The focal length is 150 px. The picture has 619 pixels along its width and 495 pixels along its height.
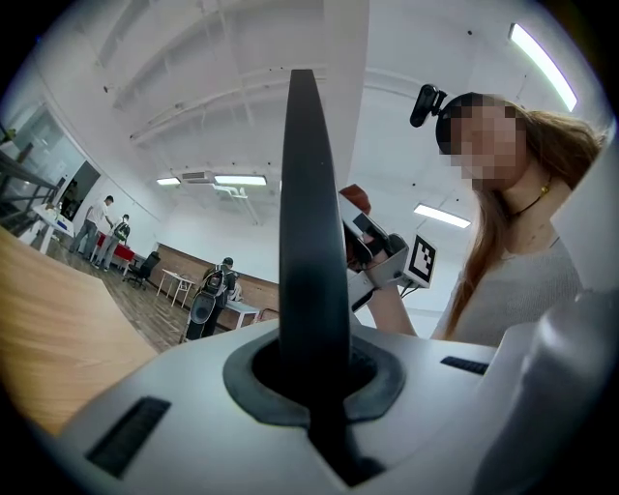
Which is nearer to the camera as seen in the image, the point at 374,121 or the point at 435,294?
the point at 374,121

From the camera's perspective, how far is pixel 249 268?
374.9 cm

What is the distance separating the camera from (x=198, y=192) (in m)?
3.989

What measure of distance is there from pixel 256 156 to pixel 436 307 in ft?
18.433

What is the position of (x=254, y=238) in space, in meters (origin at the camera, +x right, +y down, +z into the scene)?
(-1.533, -0.219, 4.085)

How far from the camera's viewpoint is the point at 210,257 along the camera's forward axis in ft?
12.693

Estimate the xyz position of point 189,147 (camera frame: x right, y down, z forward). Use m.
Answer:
(-3.023, -2.511, 2.687)

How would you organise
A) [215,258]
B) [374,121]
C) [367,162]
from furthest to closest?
[215,258] > [367,162] > [374,121]

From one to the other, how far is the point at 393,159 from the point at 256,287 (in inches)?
160.61

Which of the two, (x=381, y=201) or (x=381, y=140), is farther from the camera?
(x=381, y=201)

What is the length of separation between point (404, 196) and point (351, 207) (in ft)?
11.200

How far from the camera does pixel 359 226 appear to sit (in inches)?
6.95

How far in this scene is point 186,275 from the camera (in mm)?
3730

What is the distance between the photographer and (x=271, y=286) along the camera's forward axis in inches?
140.29

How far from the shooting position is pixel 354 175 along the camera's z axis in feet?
8.845

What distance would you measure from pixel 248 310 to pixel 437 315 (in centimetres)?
465.1

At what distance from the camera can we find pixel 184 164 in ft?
10.705

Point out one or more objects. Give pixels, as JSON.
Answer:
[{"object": "dark upright blade", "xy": [312, 242]}]
